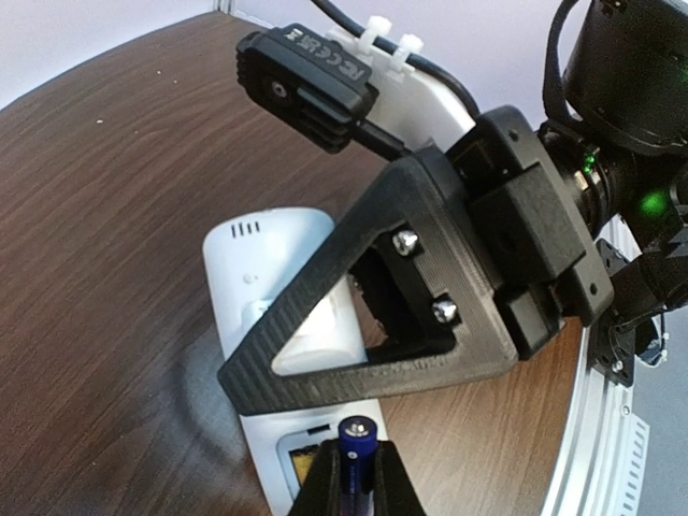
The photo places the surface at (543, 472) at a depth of 0.228m.
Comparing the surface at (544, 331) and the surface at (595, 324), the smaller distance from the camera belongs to the surface at (544, 331).
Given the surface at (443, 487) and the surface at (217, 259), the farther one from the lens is the surface at (443, 487).
